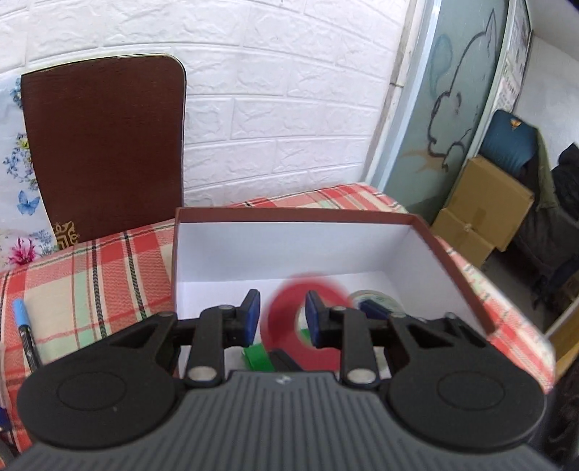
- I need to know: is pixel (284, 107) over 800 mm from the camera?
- Nope.
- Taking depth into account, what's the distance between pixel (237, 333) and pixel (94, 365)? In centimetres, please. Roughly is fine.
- Roughly 5 cm.
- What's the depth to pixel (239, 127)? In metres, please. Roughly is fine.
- Roughly 0.38 m.
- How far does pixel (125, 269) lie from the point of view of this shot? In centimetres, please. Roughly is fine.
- Roughly 27 cm.
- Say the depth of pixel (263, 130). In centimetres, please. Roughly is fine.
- Roughly 41 cm.
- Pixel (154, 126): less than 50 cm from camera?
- Yep.
